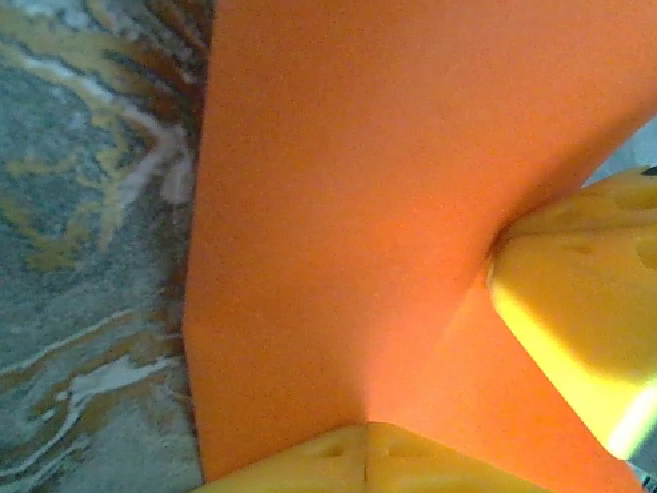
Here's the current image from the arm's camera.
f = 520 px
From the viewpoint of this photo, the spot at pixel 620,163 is 5.4 inches away.
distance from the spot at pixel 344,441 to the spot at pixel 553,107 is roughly 2.7 inches
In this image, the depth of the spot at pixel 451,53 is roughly 2.8 inches.
